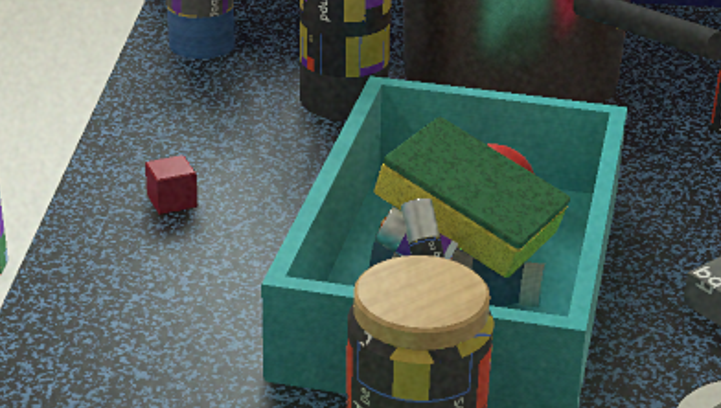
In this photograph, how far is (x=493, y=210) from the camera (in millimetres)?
1000

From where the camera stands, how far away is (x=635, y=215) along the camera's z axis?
3.793 feet

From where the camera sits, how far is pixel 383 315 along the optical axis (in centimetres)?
82.0

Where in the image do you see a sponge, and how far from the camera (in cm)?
(473, 195), 100.7 cm

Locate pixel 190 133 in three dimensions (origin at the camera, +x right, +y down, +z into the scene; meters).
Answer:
(-0.140, -0.058, 1.258)

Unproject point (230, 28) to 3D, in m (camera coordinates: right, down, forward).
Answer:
(-0.117, -0.159, 1.384)

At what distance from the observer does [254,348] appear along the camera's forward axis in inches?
39.47

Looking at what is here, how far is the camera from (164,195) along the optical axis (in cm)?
113.8

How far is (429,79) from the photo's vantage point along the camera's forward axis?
1311 mm

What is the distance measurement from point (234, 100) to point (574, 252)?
14.09 inches

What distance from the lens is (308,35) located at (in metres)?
1.259

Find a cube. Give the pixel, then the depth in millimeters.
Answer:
(171, 184), 1136 millimeters

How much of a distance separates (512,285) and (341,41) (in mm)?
320

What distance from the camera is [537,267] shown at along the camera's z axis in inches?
40.08
